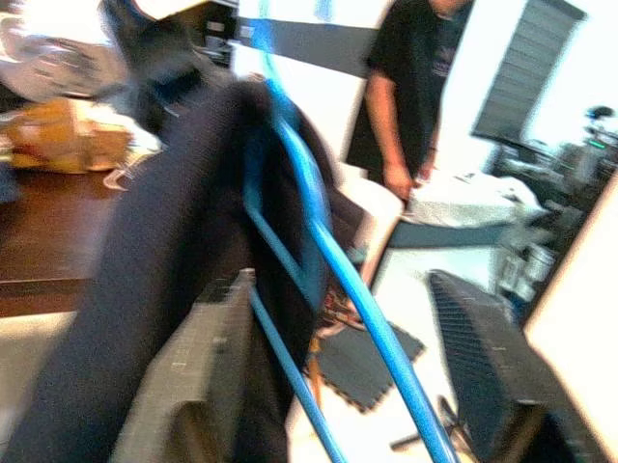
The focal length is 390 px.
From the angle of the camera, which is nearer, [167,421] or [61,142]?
[167,421]

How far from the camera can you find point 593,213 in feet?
3.104

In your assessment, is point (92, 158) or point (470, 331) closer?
point (470, 331)

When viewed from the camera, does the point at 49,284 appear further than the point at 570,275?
No

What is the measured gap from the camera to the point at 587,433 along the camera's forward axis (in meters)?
0.061

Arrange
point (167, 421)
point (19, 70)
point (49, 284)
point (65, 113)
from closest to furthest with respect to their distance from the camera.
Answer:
point (167, 421), point (19, 70), point (49, 284), point (65, 113)

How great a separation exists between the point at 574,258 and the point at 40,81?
3.672ft

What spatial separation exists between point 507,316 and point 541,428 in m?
0.023

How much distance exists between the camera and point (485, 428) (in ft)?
0.231

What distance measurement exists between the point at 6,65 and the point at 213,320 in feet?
0.903

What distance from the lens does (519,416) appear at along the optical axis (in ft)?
0.212

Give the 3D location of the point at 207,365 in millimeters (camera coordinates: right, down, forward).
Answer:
(-19, 26, 71)

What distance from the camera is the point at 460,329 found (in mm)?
85

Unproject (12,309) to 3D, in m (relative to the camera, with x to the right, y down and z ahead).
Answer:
(-0.430, 0.120, 0.558)

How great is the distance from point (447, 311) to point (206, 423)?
0.059m

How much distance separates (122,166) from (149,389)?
95.2 cm

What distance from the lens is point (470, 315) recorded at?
0.271 feet

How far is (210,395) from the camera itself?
69mm

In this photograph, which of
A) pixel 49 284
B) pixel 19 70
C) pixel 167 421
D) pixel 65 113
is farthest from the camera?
pixel 65 113

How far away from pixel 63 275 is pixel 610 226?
3.771ft

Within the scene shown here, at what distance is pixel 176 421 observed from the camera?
64 mm

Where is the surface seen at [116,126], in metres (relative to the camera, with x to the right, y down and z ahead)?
(-0.440, -0.228, 0.880)

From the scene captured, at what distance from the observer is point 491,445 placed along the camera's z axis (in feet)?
0.221
